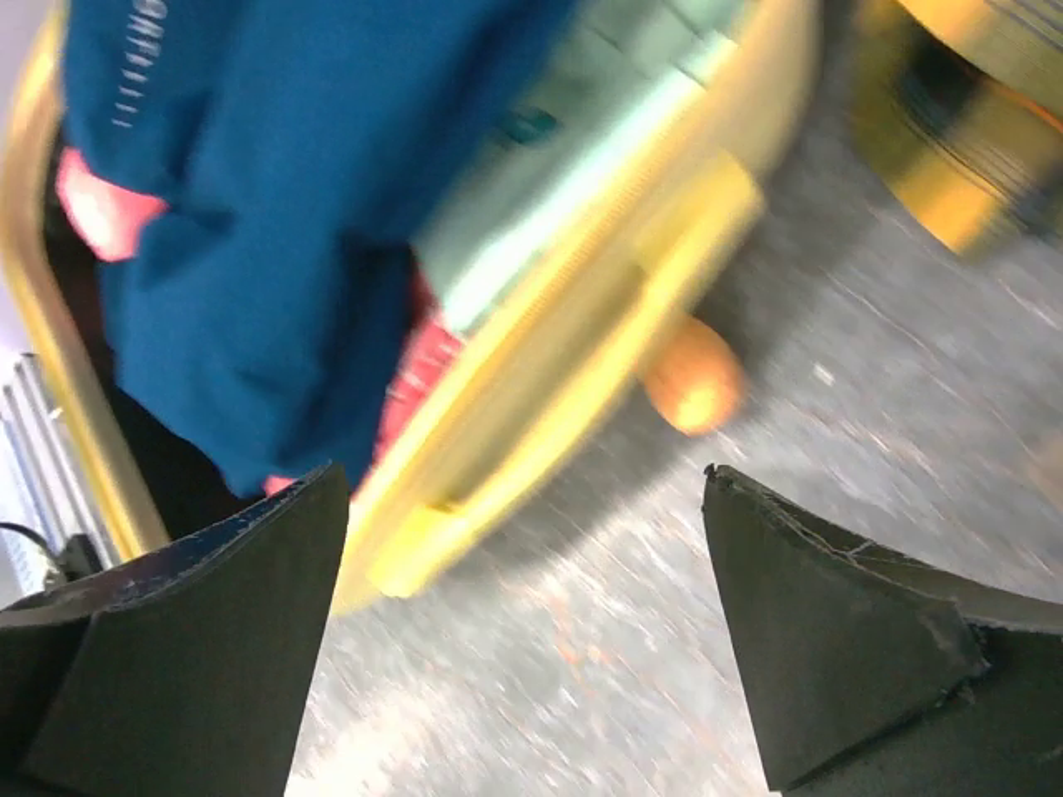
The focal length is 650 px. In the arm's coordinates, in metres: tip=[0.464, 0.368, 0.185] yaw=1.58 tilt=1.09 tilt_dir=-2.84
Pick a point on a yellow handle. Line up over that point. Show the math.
Yellow handle: pixel (685, 248)
Spot straight below the gripper: (701, 478)
Gap right in the picture ≈ 0.018 m, after correcting for the viewing angle (in raw pixels, the point is left of the landing spot)
Gap up in the picture ≈ 0.078 m
Picture right, in the arm's axes = (cos(yaw), sin(yaw)) = (cos(1.58), sin(1.58)) = (-0.009, 1.000)
Picture up, in the arm's axes = (-sin(yaw), cos(yaw)) = (-1.000, -0.009)
Move = gap right × picture right + gap up × picture up = 0.018 × (-0.009, 1.000) + 0.078 × (-1.000, -0.009) = (-0.078, 0.017) m
New position = tip + move = (0.464, 0.368) + (-0.078, 0.017) = (0.386, 0.385) m
Distance to move = √((-0.078)² + 0.017²) = 0.080 m
Lined up before moving (within 0.02 m)? 0.080 ≥ 0.02, so no
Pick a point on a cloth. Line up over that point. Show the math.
Cloth: pixel (957, 98)
Spot straight below the gripper: (701, 478)
Gap right in the picture ≈ 0.108 m
Gap up in the picture ≈ 0.147 m
Picture right, in the arm's axes = (cos(yaw), sin(yaw)) = (cos(1.58), sin(1.58)) = (-0.009, 1.000)
Picture up, in the arm's axes = (-sin(yaw), cos(yaw)) = (-1.000, -0.009)
Move = gap right × picture right + gap up × picture up = 0.108 × (-0.009, 1.000) + 0.147 × (-1.000, -0.009) = (-0.148, 0.107) m
New position = tip + move = (0.464, 0.368) + (-0.148, 0.107) = (0.316, 0.475) m
Distance to move = √((-0.148)² + 0.107²) = 0.183 m
Lined up before moving (within 0.02 m)? 0.183 ≥ 0.02, so no
